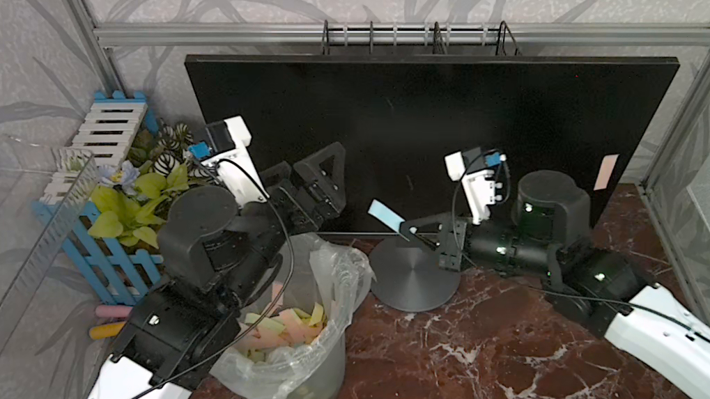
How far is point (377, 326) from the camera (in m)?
0.995
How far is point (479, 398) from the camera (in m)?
0.899
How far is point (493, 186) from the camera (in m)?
0.617
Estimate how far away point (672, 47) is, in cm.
101.1
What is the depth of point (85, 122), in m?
0.960
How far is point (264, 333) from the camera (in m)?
0.900
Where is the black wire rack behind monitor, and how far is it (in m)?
(333, 35), 0.958 m
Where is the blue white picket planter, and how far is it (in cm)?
(107, 133), 95.7 cm
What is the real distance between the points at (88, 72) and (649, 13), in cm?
106.5
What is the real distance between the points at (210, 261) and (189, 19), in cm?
70.1
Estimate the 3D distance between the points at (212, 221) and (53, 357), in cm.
67.3
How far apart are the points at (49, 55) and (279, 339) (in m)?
0.622
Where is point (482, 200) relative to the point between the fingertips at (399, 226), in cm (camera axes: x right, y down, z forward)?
9.8, -3.2, -4.5
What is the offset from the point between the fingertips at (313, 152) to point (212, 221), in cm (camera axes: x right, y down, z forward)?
-5.8, 8.2, -18.1
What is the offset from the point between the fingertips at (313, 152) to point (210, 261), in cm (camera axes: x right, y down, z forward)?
-6.4, 11.7, -16.8
